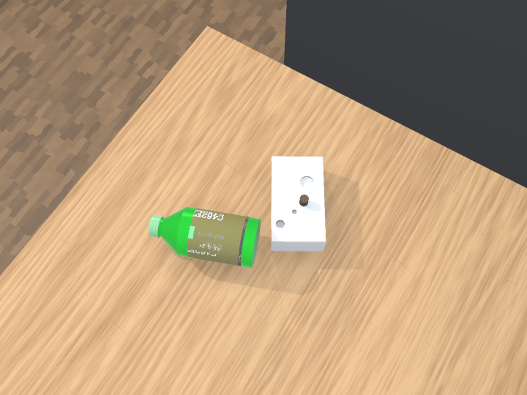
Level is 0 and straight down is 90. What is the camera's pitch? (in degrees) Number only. 67
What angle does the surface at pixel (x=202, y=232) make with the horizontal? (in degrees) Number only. 15
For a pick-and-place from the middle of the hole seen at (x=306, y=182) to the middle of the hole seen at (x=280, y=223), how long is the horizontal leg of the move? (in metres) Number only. 0.07
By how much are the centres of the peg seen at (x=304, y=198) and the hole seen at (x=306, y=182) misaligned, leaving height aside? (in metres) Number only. 0.03
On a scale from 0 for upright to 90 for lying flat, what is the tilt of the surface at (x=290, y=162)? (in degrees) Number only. 90
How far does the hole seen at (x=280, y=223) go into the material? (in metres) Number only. 0.01
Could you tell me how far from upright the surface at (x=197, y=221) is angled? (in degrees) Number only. 80
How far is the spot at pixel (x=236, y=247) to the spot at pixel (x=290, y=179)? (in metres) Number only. 0.13
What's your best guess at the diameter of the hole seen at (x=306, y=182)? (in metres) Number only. 0.02
